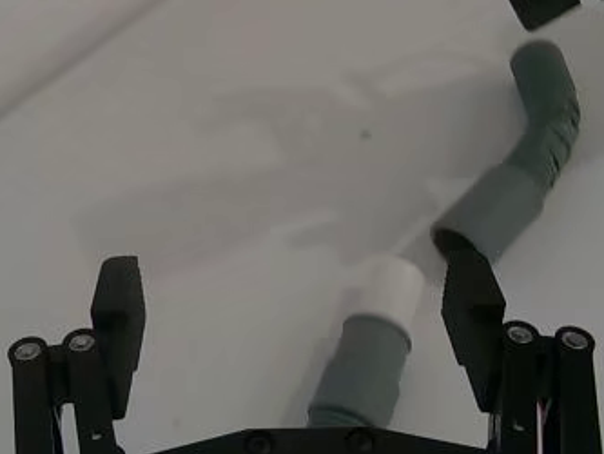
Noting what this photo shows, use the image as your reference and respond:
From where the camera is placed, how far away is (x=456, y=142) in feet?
1.278

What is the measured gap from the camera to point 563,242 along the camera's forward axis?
34.2 centimetres

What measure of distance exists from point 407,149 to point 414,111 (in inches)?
1.31

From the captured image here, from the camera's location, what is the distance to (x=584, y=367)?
0.143 m

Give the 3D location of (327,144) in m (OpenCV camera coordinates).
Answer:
(0.013, -0.044, 0.379)

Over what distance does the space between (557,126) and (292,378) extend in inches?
7.44

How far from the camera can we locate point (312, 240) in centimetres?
33.3

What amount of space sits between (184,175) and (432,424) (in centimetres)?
16.8

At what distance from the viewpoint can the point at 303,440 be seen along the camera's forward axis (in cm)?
11.6

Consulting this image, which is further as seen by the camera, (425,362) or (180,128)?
(180,128)

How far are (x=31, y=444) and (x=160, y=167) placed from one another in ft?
0.799

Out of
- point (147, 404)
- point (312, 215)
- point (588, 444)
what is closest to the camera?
point (588, 444)

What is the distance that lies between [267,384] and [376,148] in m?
0.152

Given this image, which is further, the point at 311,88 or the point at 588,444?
the point at 311,88

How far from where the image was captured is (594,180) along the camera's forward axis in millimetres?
373

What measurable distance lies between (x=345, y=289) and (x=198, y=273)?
0.065 m

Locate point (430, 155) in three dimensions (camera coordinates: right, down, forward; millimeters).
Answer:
(68, -38, 381)

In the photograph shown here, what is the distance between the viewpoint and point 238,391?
27.8cm

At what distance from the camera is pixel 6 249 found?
31.9 centimetres

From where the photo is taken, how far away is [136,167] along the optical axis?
0.358 m

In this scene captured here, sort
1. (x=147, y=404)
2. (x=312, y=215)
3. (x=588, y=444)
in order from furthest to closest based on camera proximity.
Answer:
(x=312, y=215) → (x=147, y=404) → (x=588, y=444)

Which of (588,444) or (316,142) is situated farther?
(316,142)

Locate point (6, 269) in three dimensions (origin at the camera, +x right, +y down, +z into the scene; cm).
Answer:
(-13.1, 1.9, 31.1)
